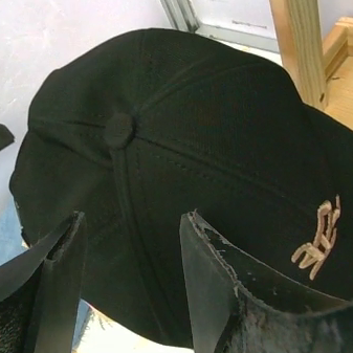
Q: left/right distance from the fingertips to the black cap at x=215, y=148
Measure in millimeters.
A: Just about 35 mm right.
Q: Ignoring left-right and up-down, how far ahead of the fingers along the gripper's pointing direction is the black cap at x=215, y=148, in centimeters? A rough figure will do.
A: About 4 cm, forward only.
